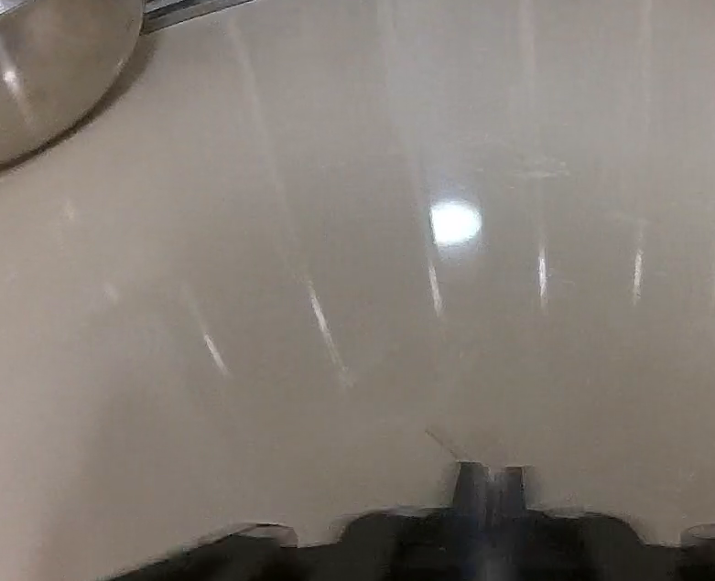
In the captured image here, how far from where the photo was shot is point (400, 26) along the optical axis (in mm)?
387

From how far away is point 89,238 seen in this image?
0.931 ft

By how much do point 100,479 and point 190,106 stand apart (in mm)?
233

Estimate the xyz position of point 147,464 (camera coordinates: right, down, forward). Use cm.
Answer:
(-6.2, 4.9, 18.7)

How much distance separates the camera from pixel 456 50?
0.348 m

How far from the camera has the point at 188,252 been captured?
25.7 centimetres

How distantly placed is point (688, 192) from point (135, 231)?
219 mm

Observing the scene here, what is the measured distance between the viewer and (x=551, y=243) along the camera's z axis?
220mm

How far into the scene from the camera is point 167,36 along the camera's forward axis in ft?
1.545

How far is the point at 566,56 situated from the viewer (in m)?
0.323

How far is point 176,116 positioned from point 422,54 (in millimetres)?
136

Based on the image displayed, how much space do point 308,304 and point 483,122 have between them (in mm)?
122

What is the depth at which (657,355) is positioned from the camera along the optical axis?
17.6cm

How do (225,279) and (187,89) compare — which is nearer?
(225,279)

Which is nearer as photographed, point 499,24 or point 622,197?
point 622,197

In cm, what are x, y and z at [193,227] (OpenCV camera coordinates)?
(-6.7, -2.5, 27.0)

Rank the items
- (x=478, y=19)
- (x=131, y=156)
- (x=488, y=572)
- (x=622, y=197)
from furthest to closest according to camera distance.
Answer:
(x=478, y=19) > (x=131, y=156) > (x=622, y=197) > (x=488, y=572)

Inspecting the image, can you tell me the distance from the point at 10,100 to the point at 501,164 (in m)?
0.260

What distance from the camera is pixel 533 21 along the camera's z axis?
0.364m

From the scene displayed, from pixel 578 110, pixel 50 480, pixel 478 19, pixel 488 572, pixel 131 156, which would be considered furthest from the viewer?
pixel 478 19

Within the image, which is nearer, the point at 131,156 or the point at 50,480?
the point at 50,480

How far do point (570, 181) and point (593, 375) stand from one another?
0.308 feet

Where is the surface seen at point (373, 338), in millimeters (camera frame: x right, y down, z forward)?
(5, 14, 204)
